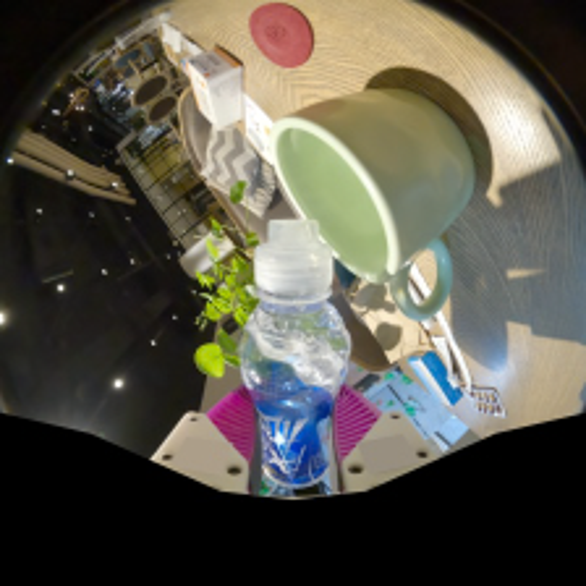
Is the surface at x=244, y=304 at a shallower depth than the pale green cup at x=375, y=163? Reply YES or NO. NO.
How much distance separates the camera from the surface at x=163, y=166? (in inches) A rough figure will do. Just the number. 186
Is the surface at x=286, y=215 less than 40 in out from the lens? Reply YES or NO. NO.
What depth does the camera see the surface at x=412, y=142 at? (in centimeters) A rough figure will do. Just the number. 6
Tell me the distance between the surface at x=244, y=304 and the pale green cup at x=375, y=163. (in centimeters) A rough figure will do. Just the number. 29
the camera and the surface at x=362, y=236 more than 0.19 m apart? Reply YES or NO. NO.
